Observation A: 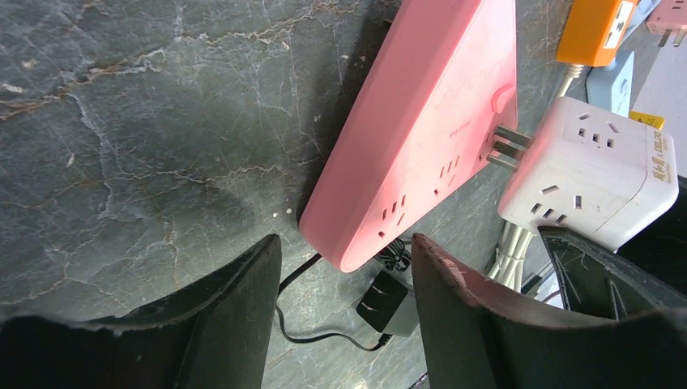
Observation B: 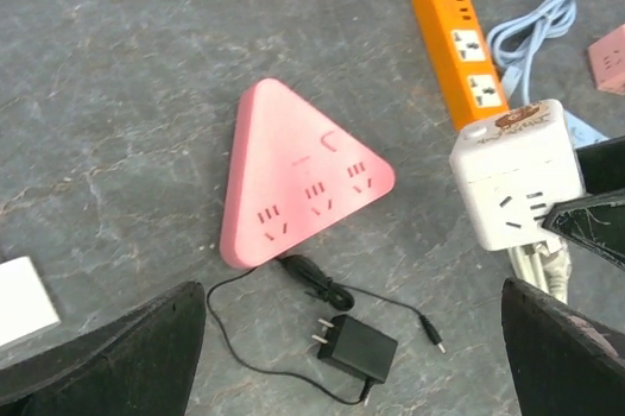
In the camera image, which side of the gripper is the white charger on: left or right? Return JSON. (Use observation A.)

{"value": "right"}

